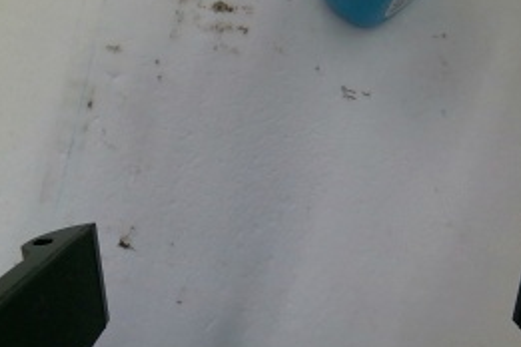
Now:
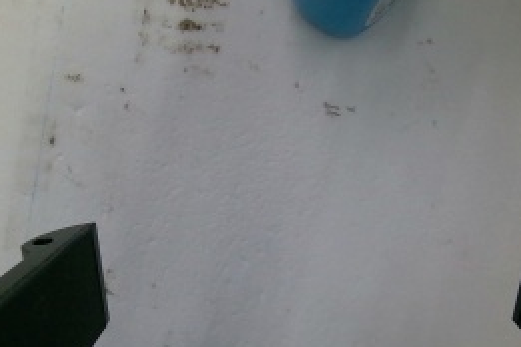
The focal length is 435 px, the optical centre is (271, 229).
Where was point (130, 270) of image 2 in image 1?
[152, 228]
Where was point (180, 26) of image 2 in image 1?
[214, 8]
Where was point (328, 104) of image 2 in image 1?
[345, 88]
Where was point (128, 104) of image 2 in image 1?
[161, 76]
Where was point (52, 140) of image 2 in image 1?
[90, 104]
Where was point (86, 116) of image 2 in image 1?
[123, 84]
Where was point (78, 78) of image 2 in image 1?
[118, 49]
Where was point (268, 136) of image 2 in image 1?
[287, 114]
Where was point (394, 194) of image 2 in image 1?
[400, 176]
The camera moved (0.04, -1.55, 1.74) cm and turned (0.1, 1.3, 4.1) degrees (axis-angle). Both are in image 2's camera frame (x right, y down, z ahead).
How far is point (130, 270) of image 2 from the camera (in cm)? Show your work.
Match in image 1: (152, 228)
Lens distortion: small
With the camera's turn undone = (152, 228) rotated by (-0.1, -1.3, -4.1) degrees = (142, 238)
Parallax in y = 238 - 270 = -32 px
Pixels from centre = 238 - 229 = 9 px
Depth = (focal length * move down - pixels from centre * move ahead) / parallax = (435 * (-1.55) - 9 * 1.74) / (-32) = (-674.25 - 15.66) / (-32) = -689.91 / (-32) = 21.6 cm
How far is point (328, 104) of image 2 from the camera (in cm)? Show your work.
Match in image 1: (345, 88)
Lens distortion: small
With the camera's turn undone = (345, 88) rotated by (-0.1, -1.3, -4.1) degrees = (325, 85)
Parallax in y = 85 - 104 = -19 px
Pixels from centre = 85 - 229 = -144 px
Depth = (focal length * move down - pixels from centre * move ahead) / parallax = (435 * (-1.55) - (-144) * 1.74) / (-19) = (-674.25 - (-250.56)) / (-19) = -423.69 / (-19) = 22.3 cm
